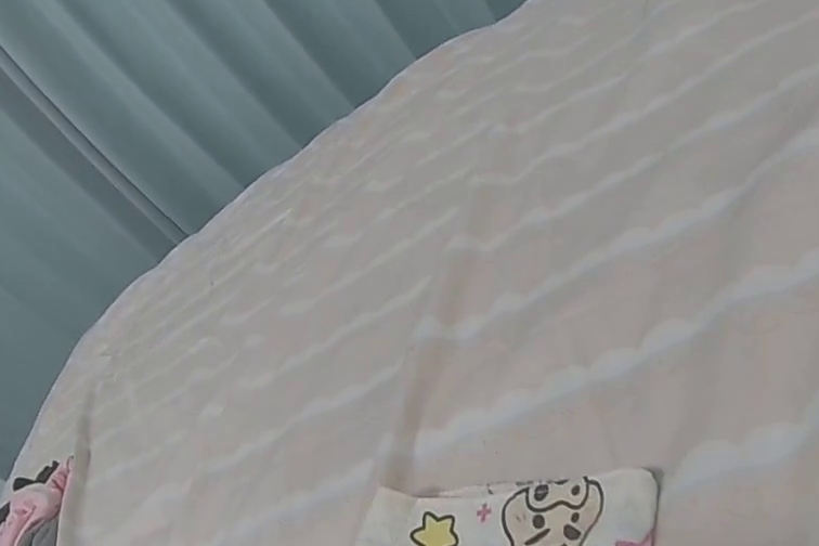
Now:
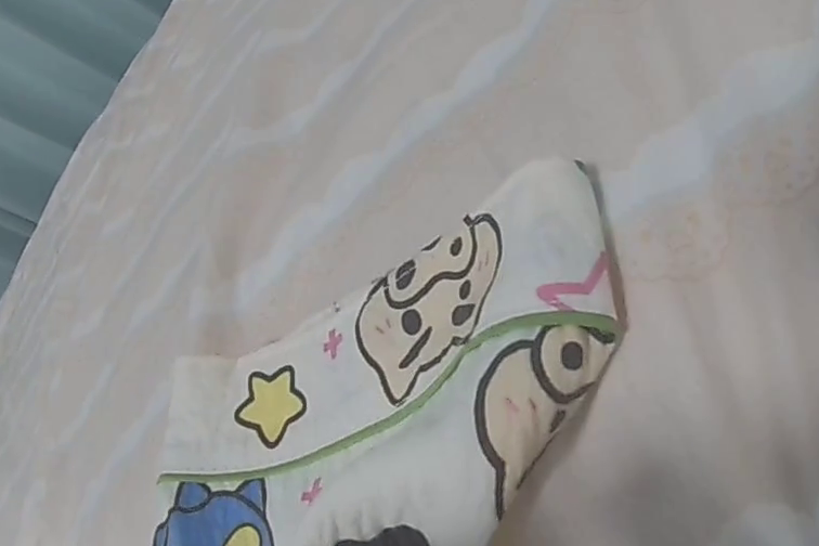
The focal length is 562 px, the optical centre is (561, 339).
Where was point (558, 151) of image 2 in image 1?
[645, 460]
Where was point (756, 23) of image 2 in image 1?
[771, 416]
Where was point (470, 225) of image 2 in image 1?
[586, 483]
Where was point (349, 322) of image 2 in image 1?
[498, 504]
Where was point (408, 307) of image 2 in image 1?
[539, 512]
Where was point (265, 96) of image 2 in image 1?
[453, 286]
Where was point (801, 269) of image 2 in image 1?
out of view
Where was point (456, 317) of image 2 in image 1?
[566, 531]
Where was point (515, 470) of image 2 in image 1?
out of view
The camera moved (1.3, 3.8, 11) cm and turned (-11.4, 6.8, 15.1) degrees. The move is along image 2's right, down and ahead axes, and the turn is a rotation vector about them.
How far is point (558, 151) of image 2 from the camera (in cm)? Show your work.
In image 1: (645, 460)
Lens distortion: small
Without the rotation = (645, 460) rotated by (11.4, -6.8, -15.1) degrees = (590, 330)
Shift in y = 330 - 151 = 179 px
Pixels from centre = 330 - 339 = -9 px
Depth = (focal length * move down - pixels from centre * move ahead) / shift = (562 * 3.8 - (-9) * 11) / 179 = (2135.6 - (-99)) / 179 = 2234.6 / 179 = 12.5 cm
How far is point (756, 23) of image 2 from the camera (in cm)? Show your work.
In image 1: (771, 416)
Lens distortion: too large to triangulate
Estimated depth ≈ 11.1 cm
